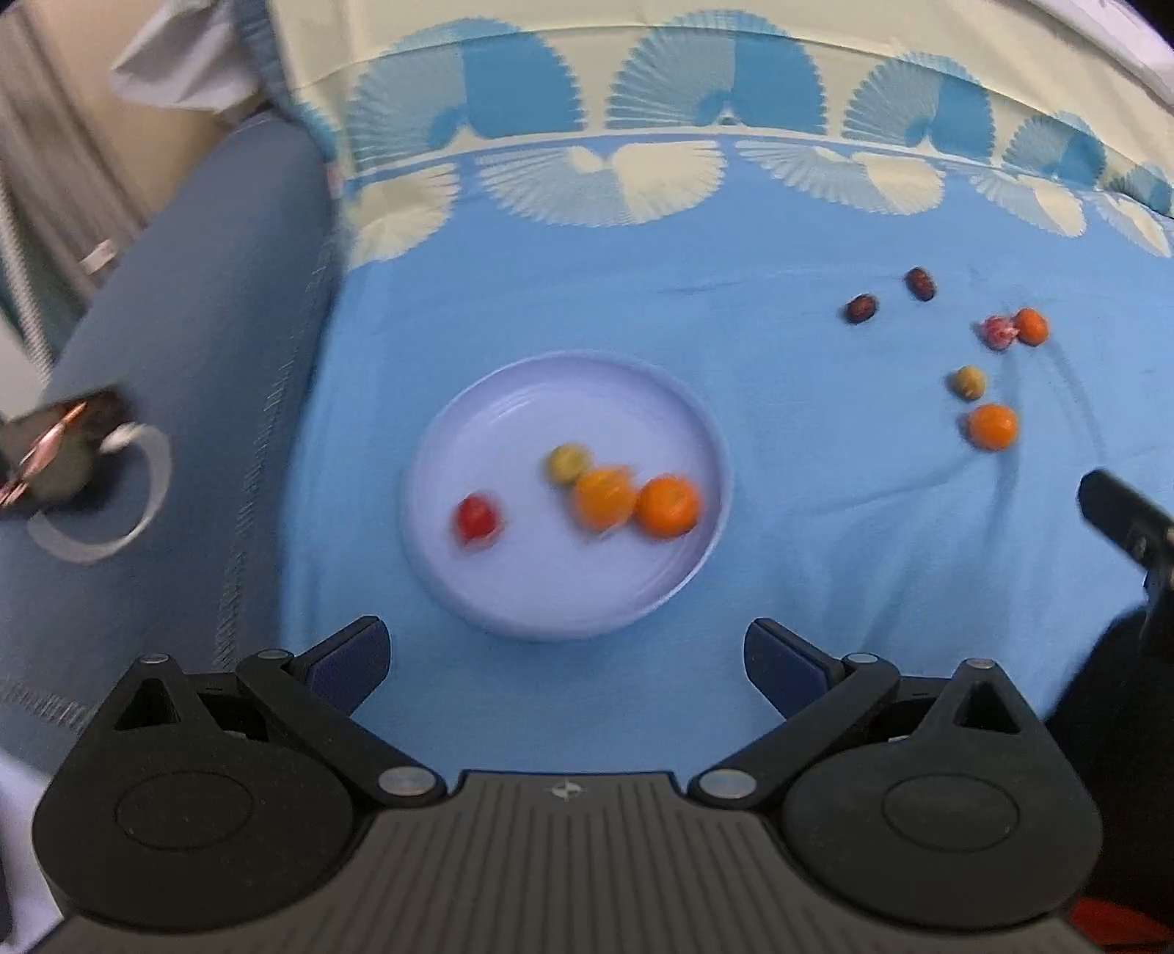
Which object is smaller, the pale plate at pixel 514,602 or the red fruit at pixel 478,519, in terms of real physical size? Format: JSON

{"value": "red fruit"}

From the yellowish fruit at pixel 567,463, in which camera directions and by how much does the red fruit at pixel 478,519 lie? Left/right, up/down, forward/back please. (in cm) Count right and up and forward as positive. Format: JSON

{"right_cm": -5.2, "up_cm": -3.4, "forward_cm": -1.8}

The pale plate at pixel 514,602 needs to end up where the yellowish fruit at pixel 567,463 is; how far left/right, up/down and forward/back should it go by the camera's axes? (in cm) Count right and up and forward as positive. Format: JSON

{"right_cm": 3.0, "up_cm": 8.2, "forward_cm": 2.3}

